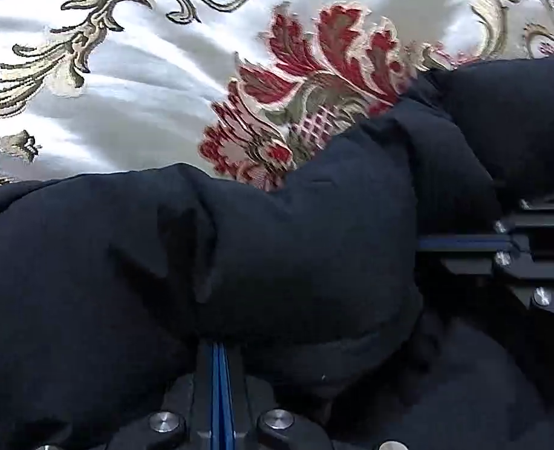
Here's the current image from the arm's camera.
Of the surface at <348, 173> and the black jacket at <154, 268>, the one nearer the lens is the black jacket at <154, 268>.
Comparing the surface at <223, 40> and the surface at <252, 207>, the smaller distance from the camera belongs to the surface at <252, 207>.
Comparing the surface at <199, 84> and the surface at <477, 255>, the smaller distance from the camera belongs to the surface at <477, 255>.
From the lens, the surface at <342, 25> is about 19.7 centimetres away.
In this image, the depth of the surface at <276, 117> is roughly 19.0 centimetres.
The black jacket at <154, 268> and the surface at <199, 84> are 11.2 centimetres apart.
